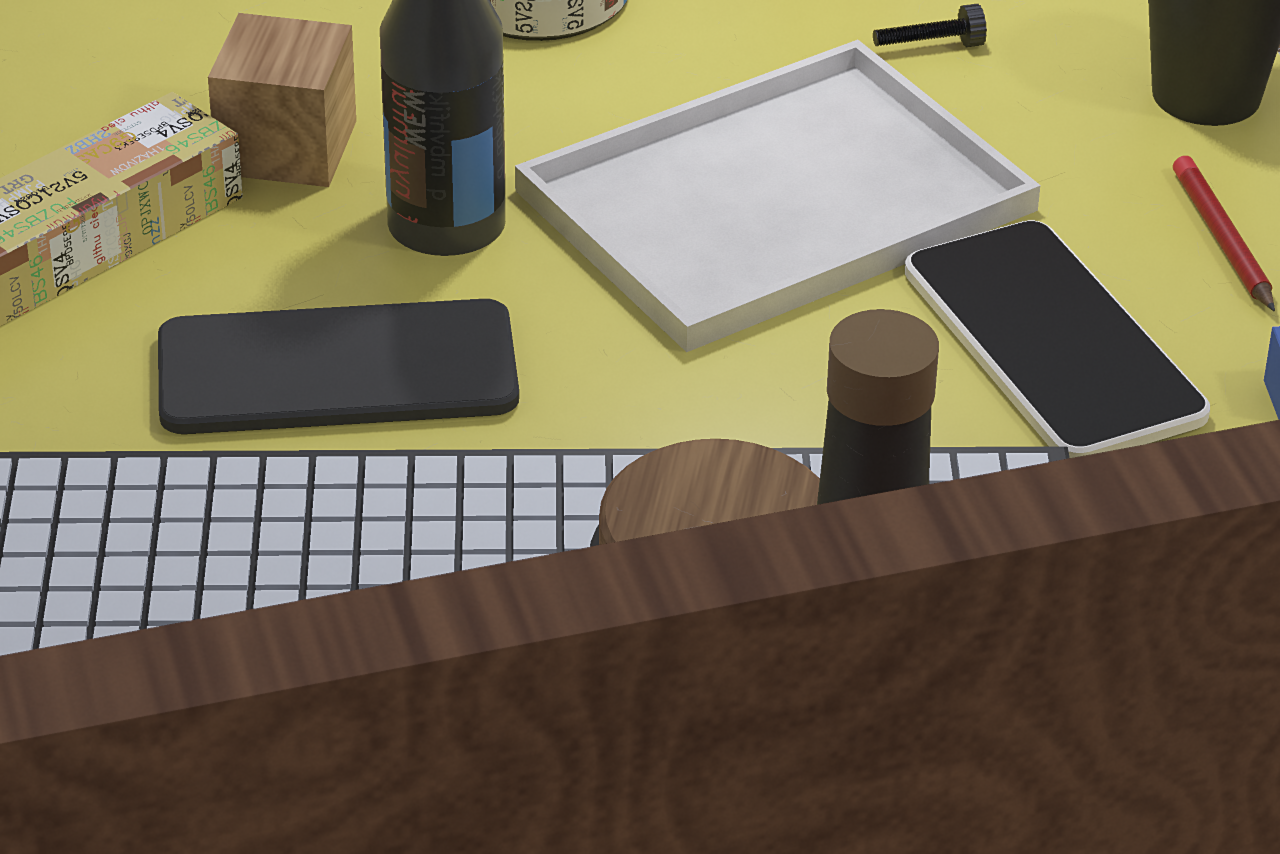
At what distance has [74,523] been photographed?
134.5 cm

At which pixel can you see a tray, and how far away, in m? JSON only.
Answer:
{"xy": [773, 192], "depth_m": 1.537}

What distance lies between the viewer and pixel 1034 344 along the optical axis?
57.07 inches

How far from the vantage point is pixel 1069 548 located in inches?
23.72

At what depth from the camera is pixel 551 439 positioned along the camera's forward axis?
141.3 centimetres

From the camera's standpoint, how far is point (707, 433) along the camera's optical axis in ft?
4.648

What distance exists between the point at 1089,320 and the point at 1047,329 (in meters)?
0.019

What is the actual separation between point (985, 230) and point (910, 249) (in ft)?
0.133

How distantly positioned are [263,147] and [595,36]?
18.2 centimetres

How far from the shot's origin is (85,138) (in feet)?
4.943

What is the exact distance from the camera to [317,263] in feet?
4.919

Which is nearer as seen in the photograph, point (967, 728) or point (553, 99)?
point (967, 728)

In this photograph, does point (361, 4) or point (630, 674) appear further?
point (361, 4)

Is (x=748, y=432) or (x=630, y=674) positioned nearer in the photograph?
(x=630, y=674)

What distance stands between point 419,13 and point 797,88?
225 mm

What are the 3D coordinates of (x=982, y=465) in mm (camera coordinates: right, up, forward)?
(132, -15, 1377)

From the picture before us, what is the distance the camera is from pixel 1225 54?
5.096ft

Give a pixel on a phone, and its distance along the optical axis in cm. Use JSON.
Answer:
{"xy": [336, 366], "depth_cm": 143.3}

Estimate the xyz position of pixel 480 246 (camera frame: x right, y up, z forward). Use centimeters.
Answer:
(-6.7, 7.6, 150.7)
